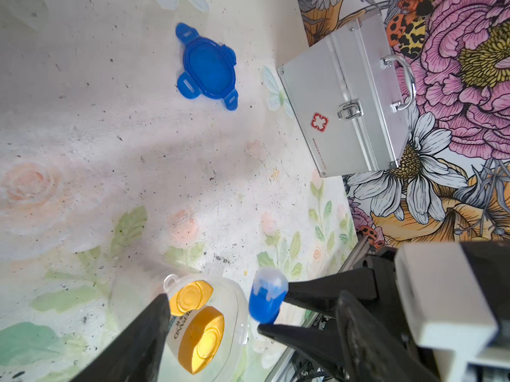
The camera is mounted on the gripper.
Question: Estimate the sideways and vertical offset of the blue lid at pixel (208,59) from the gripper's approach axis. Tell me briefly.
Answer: Move 0.073 metres to the left and 0.101 metres up.

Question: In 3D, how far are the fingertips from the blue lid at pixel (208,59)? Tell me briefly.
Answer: About 0.340 metres straight-line.

